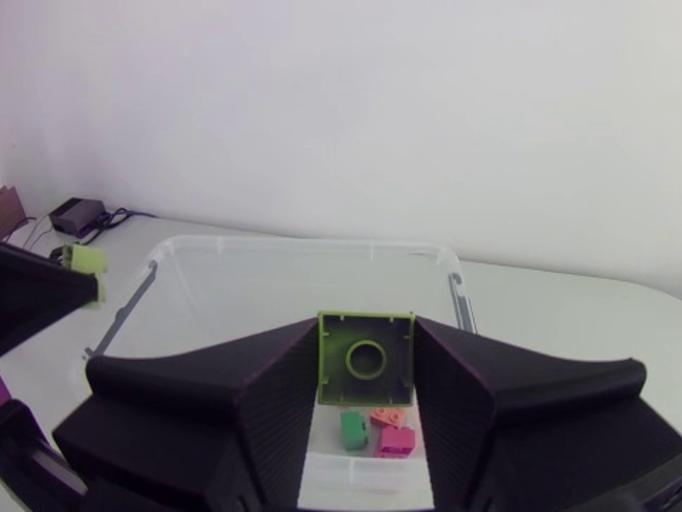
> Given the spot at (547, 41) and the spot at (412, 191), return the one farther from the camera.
spot at (412, 191)
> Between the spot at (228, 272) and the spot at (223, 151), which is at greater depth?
spot at (223, 151)
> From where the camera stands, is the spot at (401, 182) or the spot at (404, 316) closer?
spot at (404, 316)
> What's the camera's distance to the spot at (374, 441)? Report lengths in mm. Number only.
289
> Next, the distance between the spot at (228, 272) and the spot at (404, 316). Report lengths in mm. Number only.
238
